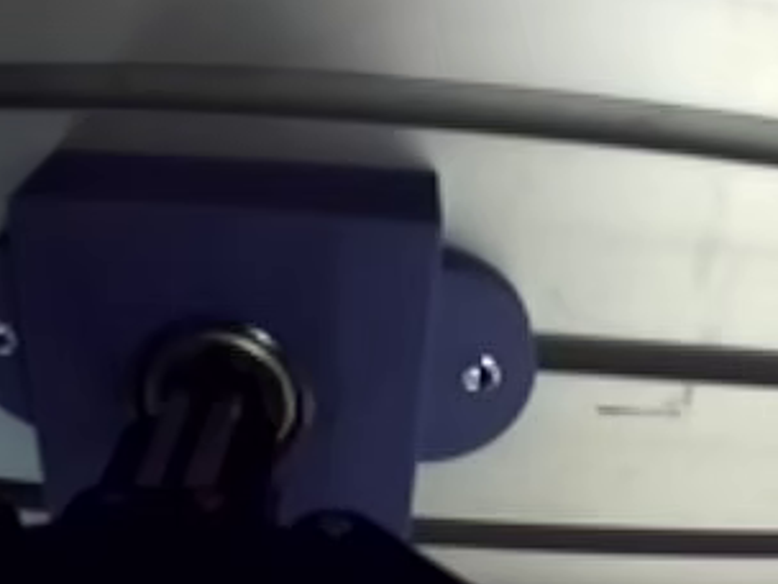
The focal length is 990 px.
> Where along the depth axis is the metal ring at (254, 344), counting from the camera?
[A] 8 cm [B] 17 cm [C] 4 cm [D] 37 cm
B
